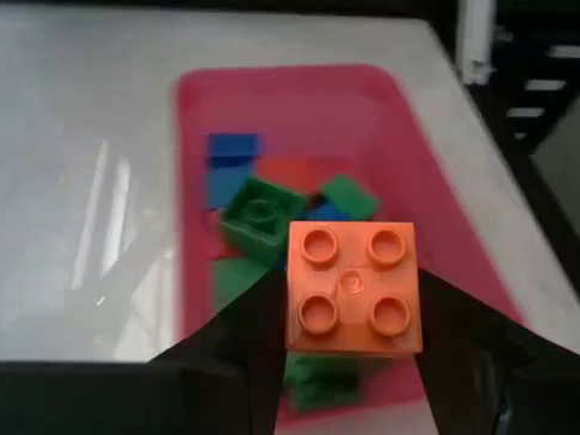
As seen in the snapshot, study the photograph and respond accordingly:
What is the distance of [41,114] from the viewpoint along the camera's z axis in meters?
0.28

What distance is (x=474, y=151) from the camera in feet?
0.98

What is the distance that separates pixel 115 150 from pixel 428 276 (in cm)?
24.0

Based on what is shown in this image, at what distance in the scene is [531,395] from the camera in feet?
0.17

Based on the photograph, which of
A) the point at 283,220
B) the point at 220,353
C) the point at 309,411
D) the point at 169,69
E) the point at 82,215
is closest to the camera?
the point at 220,353

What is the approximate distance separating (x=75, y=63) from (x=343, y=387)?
31.9 cm

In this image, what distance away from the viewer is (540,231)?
25.8cm

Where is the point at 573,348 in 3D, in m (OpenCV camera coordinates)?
(0.158, 0.073, 0.211)

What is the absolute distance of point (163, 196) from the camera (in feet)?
0.82

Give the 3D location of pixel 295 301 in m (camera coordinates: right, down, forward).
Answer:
(0.001, 0.020, 0.092)

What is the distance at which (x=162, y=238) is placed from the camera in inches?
9.18

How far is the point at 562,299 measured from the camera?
0.23 meters

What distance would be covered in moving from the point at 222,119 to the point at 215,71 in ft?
0.10

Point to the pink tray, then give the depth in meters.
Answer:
(417,144), 0.232 meters

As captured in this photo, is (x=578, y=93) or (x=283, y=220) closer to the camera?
(x=283, y=220)

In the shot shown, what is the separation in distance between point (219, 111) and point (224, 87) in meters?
0.01

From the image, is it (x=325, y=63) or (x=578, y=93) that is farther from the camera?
(x=578, y=93)

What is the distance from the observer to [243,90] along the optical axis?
23.8 cm
